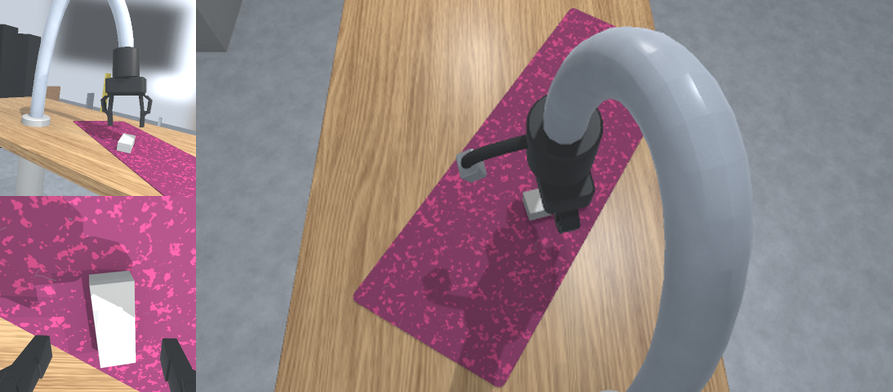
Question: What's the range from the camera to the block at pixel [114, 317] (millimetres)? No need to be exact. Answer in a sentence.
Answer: The block at pixel [114, 317] has a depth from the camera of 168 mm.

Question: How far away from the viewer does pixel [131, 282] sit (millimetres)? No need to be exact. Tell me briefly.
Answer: Pixel [131, 282] lies at roughly 154 mm from the camera.

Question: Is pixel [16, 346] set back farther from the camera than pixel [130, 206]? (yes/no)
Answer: yes

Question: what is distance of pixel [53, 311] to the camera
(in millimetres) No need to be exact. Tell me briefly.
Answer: The camera sees pixel [53, 311] at a depth of 189 mm.

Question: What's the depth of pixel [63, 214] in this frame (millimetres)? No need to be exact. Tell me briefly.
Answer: The distance from the camera to pixel [63, 214] is 151 mm.

